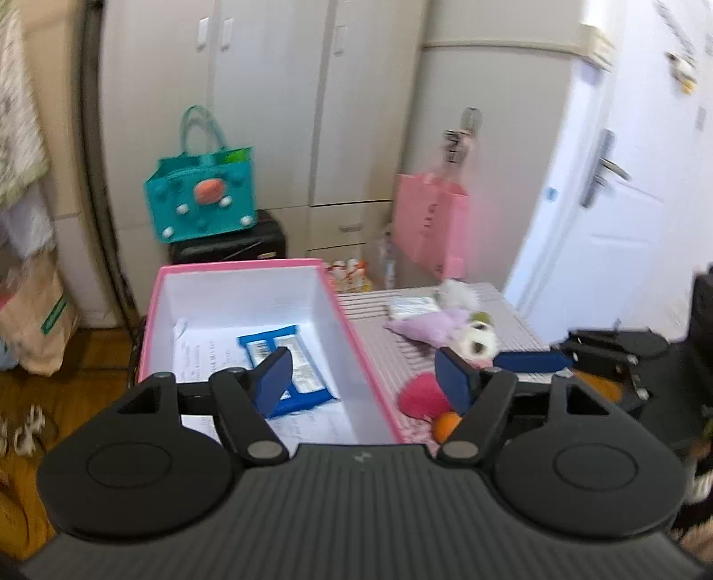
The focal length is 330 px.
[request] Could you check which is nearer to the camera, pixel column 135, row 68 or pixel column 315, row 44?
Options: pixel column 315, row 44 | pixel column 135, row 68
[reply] pixel column 135, row 68
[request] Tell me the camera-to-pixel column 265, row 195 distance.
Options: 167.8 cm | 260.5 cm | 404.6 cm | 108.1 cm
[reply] 108.1 cm
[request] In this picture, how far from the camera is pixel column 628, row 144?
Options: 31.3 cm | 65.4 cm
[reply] 65.4 cm
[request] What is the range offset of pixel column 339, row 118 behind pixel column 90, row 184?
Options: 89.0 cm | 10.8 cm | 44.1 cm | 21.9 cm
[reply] 44.1 cm
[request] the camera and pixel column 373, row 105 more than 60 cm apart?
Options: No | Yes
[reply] Yes
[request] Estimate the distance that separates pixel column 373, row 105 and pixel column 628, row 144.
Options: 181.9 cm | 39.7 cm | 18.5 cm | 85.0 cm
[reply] 85.0 cm
